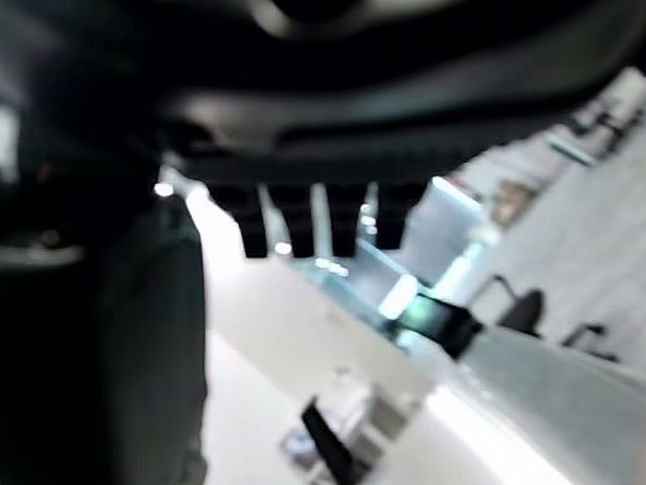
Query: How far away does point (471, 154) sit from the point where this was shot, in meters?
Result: Point (471, 154) sits about 0.075 meters away.
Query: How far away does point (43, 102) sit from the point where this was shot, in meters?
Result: Point (43, 102) sits about 0.058 meters away.
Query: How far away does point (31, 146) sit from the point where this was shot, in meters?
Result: Point (31, 146) sits about 0.064 meters away.
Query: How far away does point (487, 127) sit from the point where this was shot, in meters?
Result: Point (487, 127) sits about 0.067 meters away.
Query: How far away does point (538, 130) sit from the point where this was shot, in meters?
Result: Point (538, 130) sits about 0.066 meters away.
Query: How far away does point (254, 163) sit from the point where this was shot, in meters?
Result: Point (254, 163) sits about 0.070 meters away.
